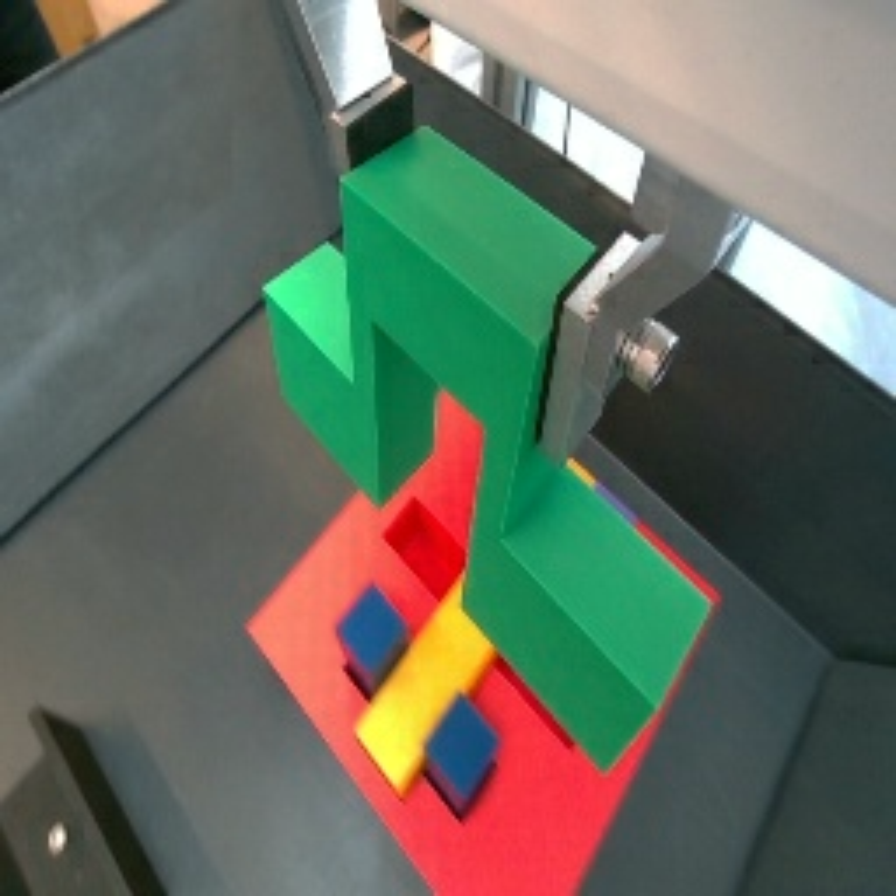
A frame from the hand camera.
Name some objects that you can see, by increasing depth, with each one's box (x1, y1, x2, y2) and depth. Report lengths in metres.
- blue block: [427, 696, 497, 816], 0.285 m
- blue block: [336, 584, 410, 696], 0.309 m
- red puzzle board: [248, 399, 662, 896], 0.321 m
- yellow block: [357, 581, 497, 794], 0.331 m
- black metal bracket: [0, 707, 164, 896], 0.356 m

